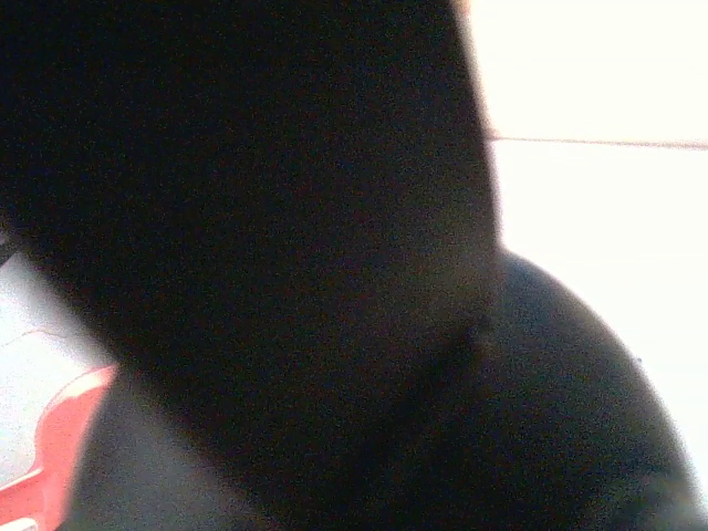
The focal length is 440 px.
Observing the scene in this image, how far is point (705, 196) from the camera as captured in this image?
362mm

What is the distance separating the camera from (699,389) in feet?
0.881

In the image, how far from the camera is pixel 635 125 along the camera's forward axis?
40.4 centimetres

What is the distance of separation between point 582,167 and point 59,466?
47.2 cm

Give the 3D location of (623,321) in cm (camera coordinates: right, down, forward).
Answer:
(19.1, 3.9, 30.3)

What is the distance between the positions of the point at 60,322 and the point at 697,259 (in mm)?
514

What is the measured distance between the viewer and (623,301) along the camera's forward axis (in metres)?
0.312

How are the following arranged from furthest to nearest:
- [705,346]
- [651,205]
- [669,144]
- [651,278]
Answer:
[669,144] → [651,205] → [651,278] → [705,346]

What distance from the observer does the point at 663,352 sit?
286 mm

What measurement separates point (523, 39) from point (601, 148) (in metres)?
0.130

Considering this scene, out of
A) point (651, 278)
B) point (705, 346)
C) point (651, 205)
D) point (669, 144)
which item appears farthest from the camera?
point (669, 144)

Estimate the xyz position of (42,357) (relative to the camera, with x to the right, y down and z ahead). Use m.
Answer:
(-0.249, 0.074, 0.347)

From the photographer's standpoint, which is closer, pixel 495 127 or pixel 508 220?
pixel 508 220

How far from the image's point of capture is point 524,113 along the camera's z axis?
421mm

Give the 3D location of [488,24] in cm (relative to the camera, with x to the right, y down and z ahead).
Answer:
(11.6, -20.5, 36.8)

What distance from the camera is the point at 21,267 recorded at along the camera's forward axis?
0.415m

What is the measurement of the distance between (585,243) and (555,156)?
0.361 feet

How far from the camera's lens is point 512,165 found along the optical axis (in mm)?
414

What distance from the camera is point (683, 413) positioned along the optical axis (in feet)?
0.858

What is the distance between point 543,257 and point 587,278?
0.035 metres

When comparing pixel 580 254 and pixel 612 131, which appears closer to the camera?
pixel 580 254

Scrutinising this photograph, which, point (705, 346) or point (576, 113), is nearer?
point (705, 346)

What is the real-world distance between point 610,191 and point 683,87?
0.349 feet
